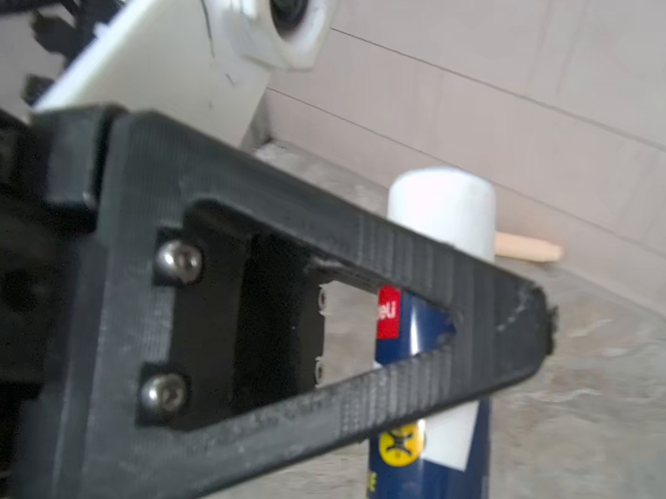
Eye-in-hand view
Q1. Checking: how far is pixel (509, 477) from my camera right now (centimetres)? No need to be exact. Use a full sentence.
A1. The distance between the lens and pixel (509, 477) is 39 cm.

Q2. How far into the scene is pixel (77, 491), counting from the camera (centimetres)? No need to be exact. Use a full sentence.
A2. Pixel (77, 491) sits 7 cm from the camera.

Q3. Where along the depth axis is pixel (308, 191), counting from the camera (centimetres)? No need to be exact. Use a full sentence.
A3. From the viewpoint of this photo, pixel (308, 191) is 8 cm away.

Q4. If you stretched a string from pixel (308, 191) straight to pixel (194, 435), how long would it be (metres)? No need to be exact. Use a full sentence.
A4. As the crow flies, pixel (308, 191) to pixel (194, 435) is 0.04 m.

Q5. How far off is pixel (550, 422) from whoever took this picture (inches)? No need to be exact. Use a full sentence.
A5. The depth of pixel (550, 422) is 17 in.

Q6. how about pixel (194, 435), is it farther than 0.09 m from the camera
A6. No

